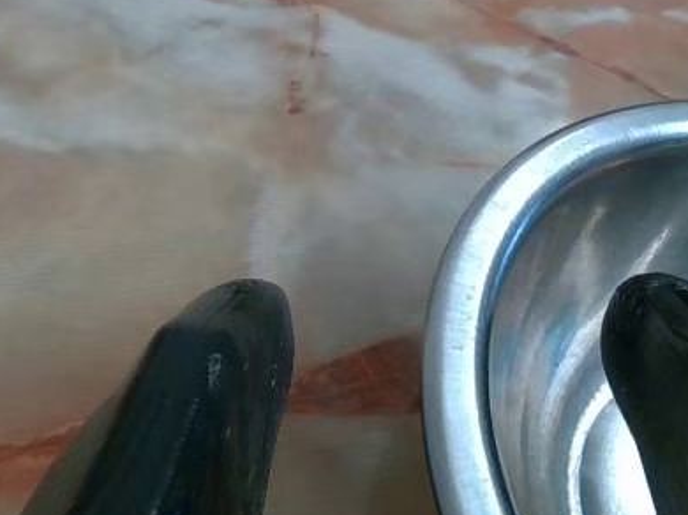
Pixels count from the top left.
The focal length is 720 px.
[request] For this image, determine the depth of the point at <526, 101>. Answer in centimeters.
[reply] 18.6
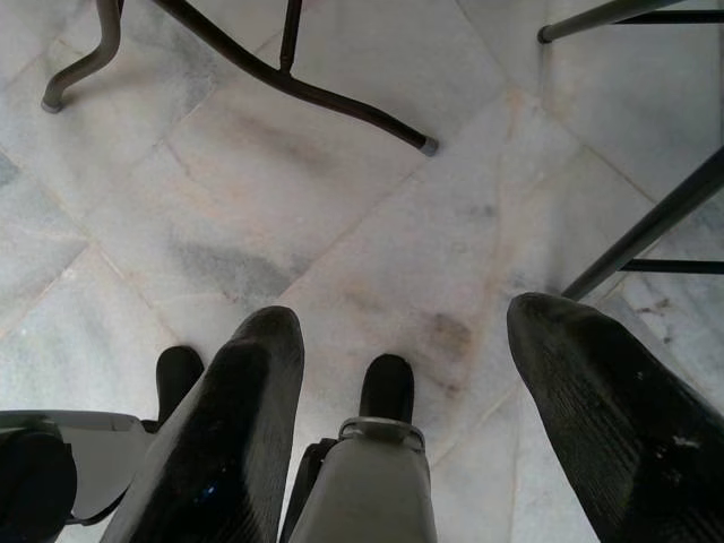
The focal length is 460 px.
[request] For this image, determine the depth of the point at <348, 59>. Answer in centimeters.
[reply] 71.9
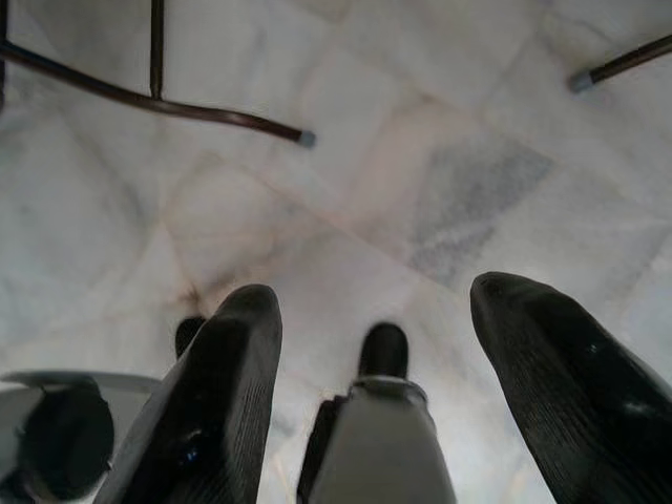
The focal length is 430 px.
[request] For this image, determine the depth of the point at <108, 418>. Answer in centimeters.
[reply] 37.3
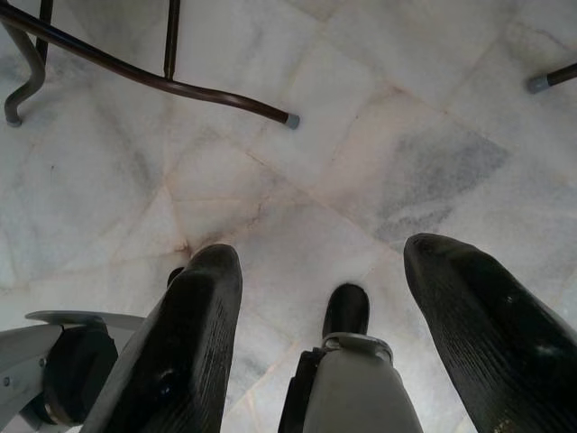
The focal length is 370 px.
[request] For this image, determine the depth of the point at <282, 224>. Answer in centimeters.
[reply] 68.1
